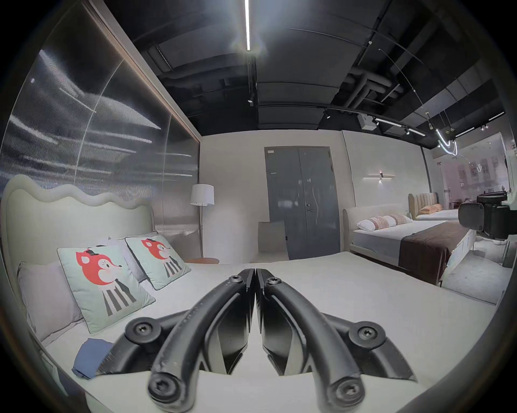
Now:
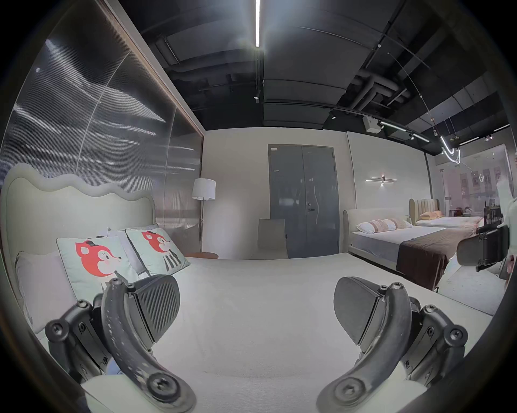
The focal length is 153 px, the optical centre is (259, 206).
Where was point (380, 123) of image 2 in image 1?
[374, 120]
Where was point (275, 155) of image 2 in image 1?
[272, 157]
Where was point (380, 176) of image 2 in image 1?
[378, 173]
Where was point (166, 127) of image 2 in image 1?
[162, 134]
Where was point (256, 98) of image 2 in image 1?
[250, 101]
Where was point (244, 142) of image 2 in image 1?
[241, 146]
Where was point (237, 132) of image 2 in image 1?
[232, 136]
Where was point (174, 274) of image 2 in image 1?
[176, 280]
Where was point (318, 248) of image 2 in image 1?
[319, 248]
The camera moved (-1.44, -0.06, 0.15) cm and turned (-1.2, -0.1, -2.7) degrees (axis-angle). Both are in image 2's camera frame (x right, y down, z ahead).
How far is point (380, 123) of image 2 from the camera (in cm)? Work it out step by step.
Same point in image 1: (374, 120)
Lens distortion: too large to triangulate
Depth ≈ 210.4 cm
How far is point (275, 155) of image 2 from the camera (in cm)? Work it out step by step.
Same point in image 1: (272, 157)
Lens distortion: small
With the camera's turn undone = (272, 157) rotated by (1.2, 0.1, 2.7) degrees = (275, 154)
Disparity in y = 154 − 155 = -1 px, too small to triangulate
Depth ≈ 296.3 cm
